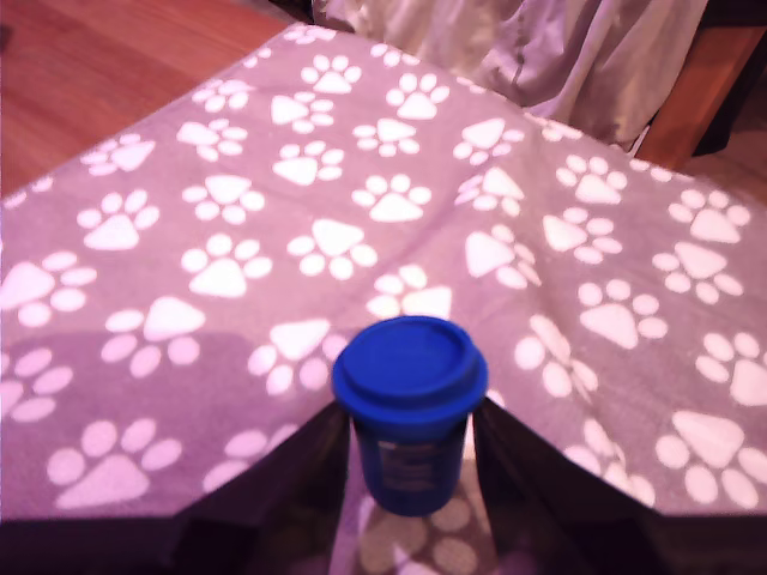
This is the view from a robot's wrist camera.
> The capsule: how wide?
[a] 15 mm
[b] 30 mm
[b] 30 mm
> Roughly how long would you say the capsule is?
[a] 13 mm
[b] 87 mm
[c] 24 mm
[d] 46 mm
[d] 46 mm
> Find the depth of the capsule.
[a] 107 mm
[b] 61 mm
[a] 107 mm
